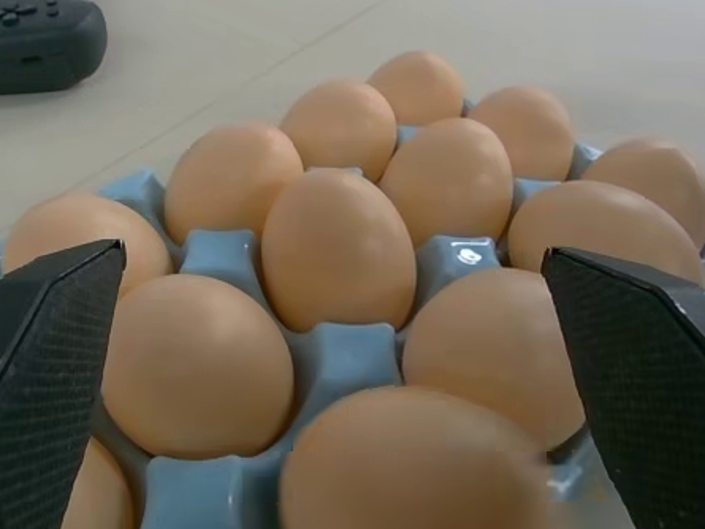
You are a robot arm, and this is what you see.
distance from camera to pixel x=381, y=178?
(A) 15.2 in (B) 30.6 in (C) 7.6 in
(C)

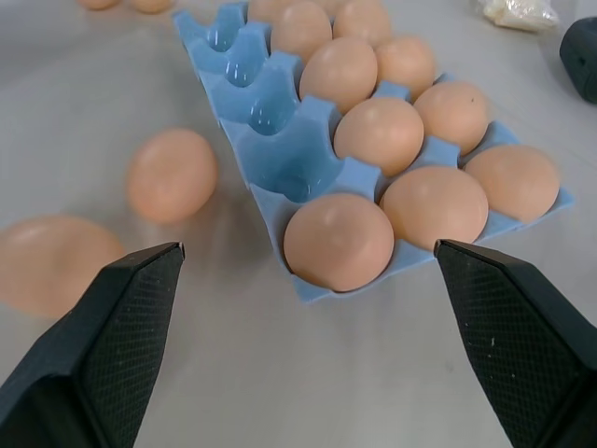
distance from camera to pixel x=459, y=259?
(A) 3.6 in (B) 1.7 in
(A)

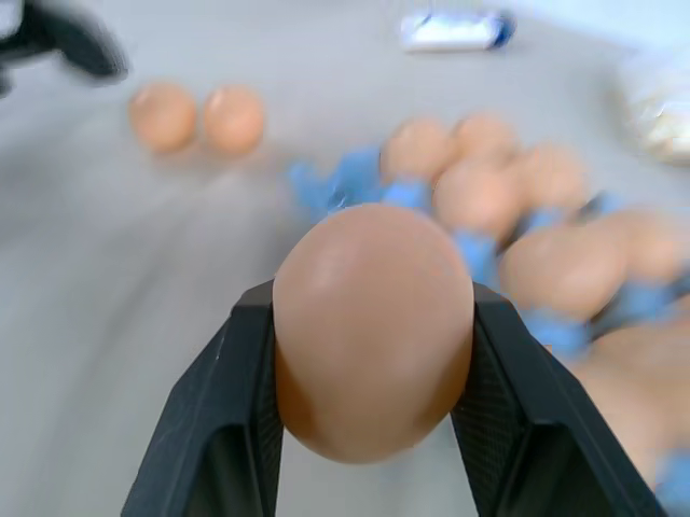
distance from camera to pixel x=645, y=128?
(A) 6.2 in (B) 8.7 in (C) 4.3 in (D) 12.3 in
(D)

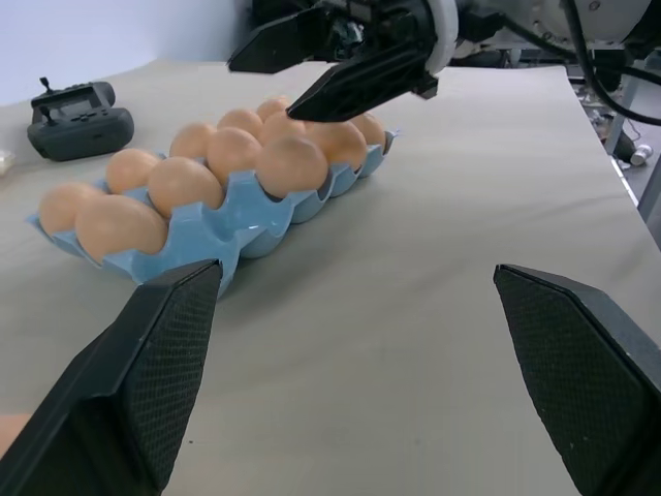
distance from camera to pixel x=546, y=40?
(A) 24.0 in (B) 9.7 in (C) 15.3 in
(B)

